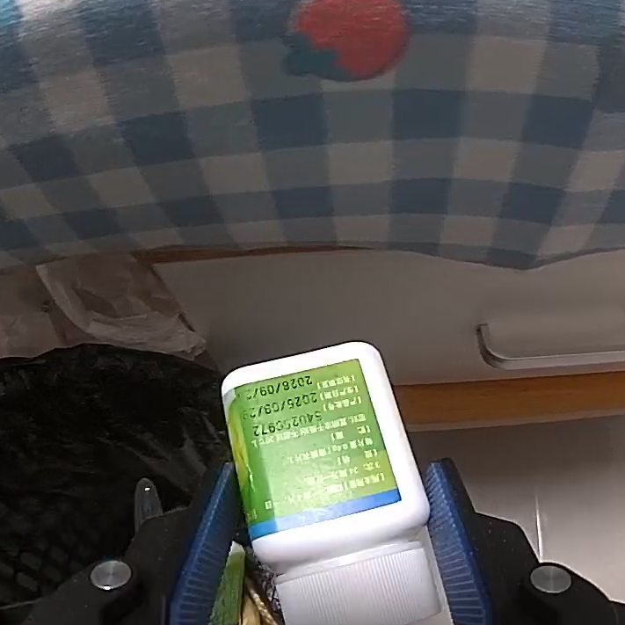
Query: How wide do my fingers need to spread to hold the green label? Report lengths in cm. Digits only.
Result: 3.3
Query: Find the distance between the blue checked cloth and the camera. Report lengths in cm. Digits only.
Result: 11.5
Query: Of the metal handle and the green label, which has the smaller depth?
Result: green label
